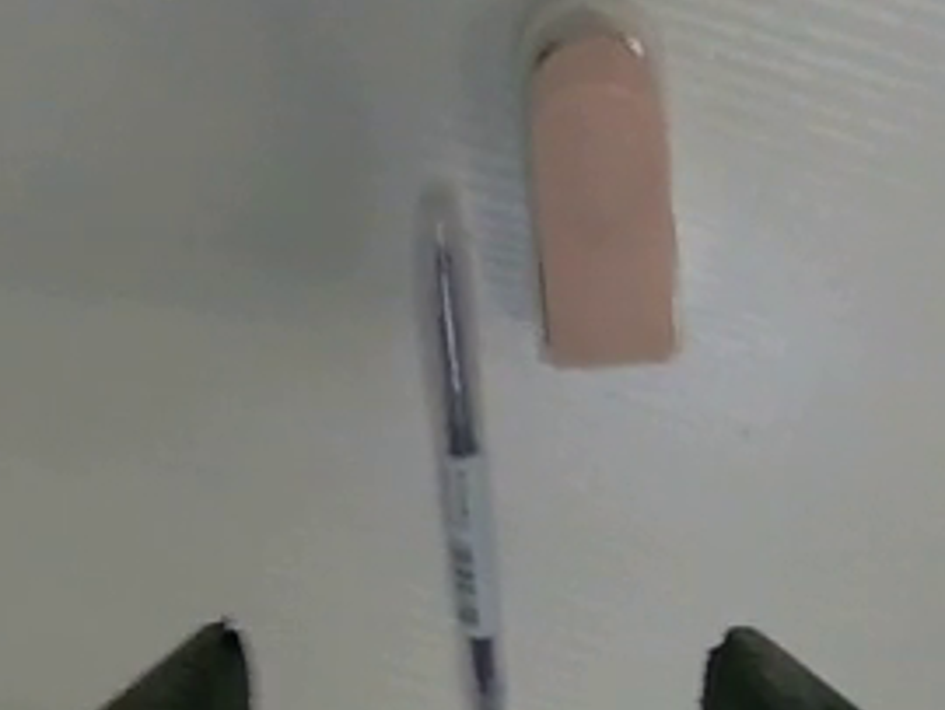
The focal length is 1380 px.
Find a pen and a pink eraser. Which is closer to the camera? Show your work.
Pen: at (463, 470), depth ≈ 29.5 cm
Pink eraser: at (596, 103), depth ≈ 21.5 cm
Comparison: 21.5 < 29.5
Closer: pink eraser
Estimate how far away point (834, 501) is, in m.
0.30
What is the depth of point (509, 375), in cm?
28.4
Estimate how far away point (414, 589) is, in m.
0.32
